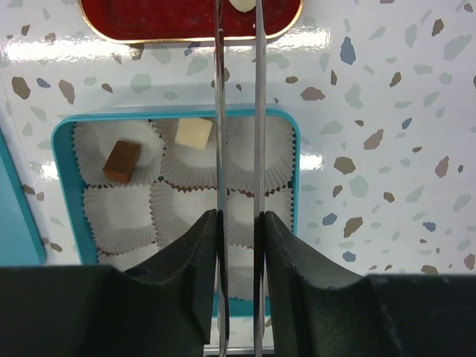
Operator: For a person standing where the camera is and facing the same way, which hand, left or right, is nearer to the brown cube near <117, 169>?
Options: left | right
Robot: left
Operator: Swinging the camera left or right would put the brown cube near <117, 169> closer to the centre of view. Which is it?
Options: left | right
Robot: left
